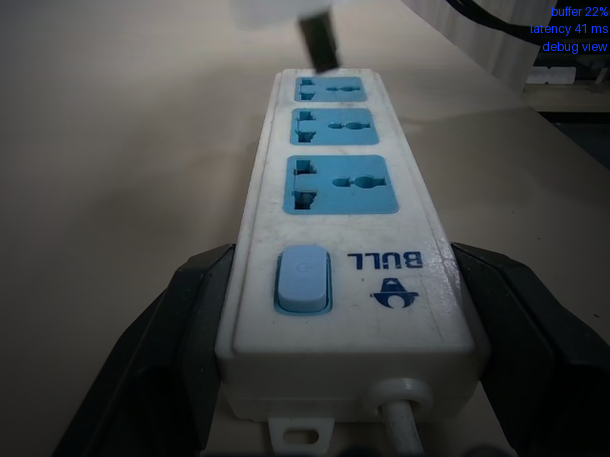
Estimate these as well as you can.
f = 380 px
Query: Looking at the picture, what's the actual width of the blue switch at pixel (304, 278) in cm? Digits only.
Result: 1.1
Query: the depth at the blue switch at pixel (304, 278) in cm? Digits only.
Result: 8.2
